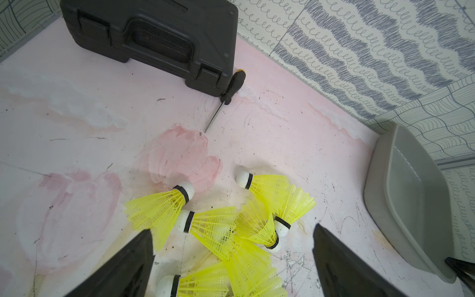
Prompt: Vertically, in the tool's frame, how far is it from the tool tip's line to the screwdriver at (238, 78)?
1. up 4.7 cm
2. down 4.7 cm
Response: 1

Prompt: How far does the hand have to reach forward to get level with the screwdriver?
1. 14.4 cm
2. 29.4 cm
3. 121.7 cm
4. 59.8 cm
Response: 2

